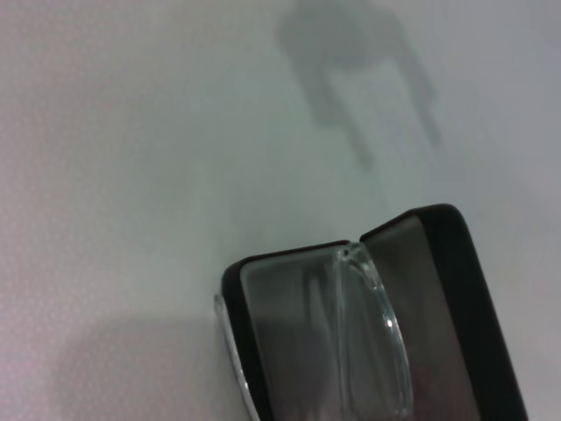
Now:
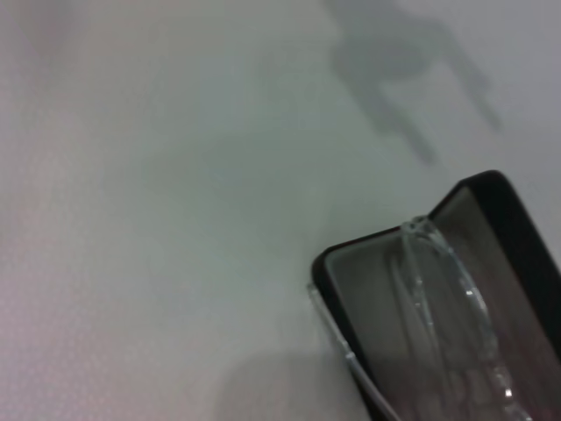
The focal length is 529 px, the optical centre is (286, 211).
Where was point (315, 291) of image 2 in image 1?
[222, 306]
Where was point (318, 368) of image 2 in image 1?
[213, 395]
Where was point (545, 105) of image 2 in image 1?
[483, 127]
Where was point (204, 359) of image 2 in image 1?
[73, 377]
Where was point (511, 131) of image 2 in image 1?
[448, 148]
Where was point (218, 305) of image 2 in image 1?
[101, 310]
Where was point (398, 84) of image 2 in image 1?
[344, 78]
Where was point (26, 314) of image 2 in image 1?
out of view
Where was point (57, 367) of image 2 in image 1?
out of view
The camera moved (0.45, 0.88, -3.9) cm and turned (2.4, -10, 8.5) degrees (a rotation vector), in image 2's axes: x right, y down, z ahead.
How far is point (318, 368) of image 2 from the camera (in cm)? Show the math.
Match in image 1: (213, 395)
Lens distortion: small
Without the rotation = (213, 395) rotated by (-2.4, 10, -8.5) degrees = (335, 421)
Parallax in y = 421 − 368 = 53 px
Pixels from centre = 421 − 211 = 210 px
Depth = (focal length × move down − pixels from centre × move ahead) / parallax = (529 × 0.88 − 210 × (-3.9)) / 53 = (465.52 − (-819)) / 53 = 1284.52 / 53 = 24.2 cm
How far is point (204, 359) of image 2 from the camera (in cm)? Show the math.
Match in image 1: (73, 377)
Lens distortion: small
Without the rotation = (73, 377) rotated by (-2.4, 10, -8.5) degrees = (199, 415)
Parallax in y = 415 − 359 = 56 px
Pixels from centre = 415 − 211 = 204 px
Depth = (focal length × move down − pixels from centre × move ahead) / parallax = (529 × 0.88 − 204 × (-3.9)) / 56 = (465.52 − (-795.6)) / 56 = 1261.12 / 56 = 22.5 cm
